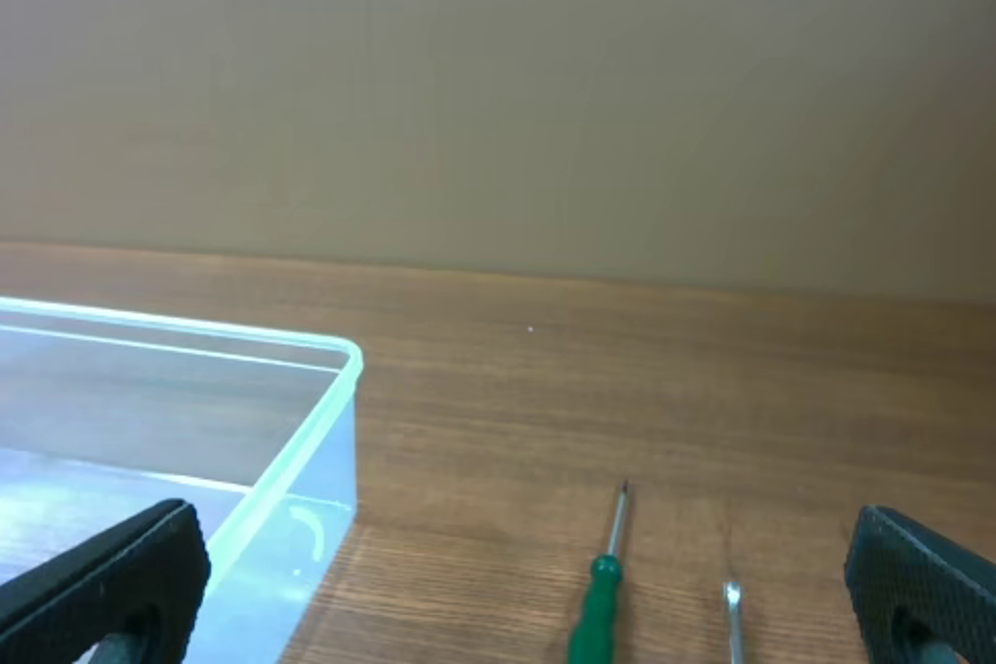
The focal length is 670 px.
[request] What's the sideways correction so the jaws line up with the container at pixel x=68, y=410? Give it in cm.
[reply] 25.7 cm left.
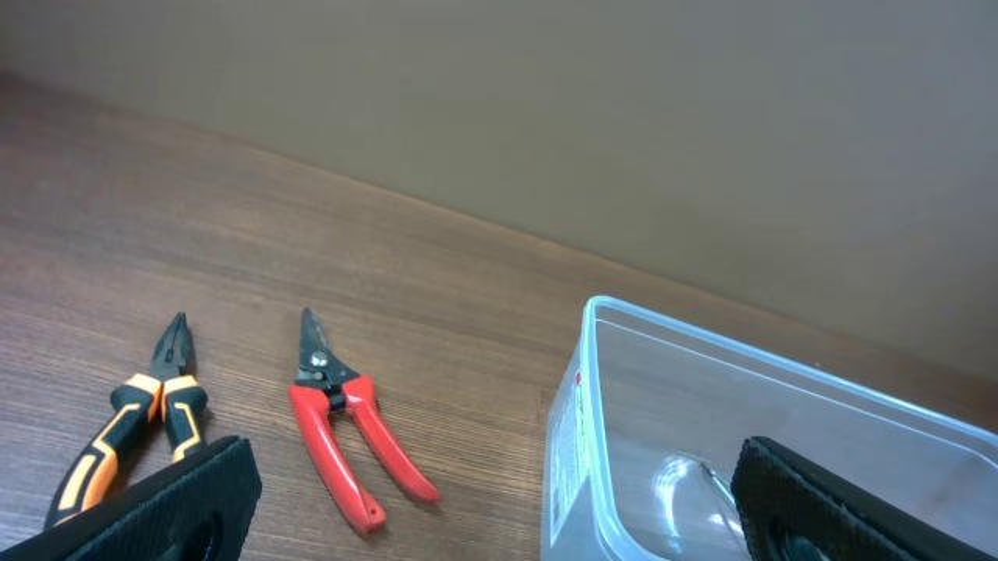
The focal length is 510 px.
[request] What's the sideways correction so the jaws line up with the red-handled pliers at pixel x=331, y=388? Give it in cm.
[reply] 10.3 cm left.
